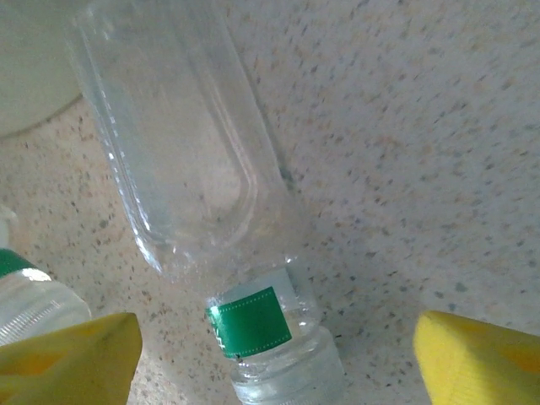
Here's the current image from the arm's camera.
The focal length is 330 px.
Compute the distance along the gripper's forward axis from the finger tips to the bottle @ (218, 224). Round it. approximately 2 centimetres
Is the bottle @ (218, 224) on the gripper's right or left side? left
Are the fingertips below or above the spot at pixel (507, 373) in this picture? above
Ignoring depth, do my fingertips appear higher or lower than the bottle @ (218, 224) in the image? lower
